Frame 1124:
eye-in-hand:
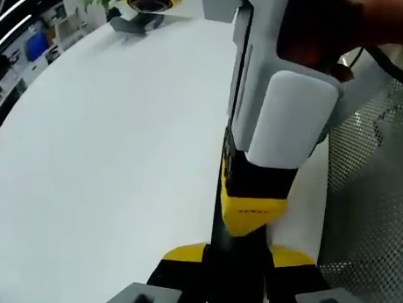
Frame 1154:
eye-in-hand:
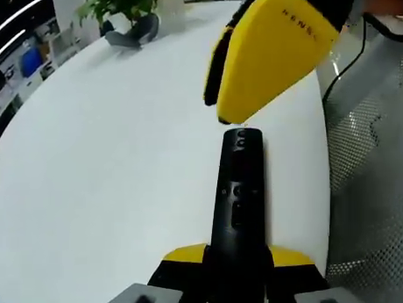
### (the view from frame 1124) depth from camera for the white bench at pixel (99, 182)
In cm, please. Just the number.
17.8

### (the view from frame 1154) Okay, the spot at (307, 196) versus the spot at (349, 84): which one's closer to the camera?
spot at (307, 196)

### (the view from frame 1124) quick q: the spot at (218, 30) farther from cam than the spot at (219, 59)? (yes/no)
yes

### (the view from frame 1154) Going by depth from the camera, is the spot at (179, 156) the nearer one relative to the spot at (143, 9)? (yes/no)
yes

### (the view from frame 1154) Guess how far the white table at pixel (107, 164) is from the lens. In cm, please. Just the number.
19.9

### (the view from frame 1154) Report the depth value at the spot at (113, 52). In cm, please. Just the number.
50.1

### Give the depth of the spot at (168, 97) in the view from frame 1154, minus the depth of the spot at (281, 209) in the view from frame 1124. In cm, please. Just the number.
17.8

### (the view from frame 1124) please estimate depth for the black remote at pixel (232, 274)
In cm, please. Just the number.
9.8

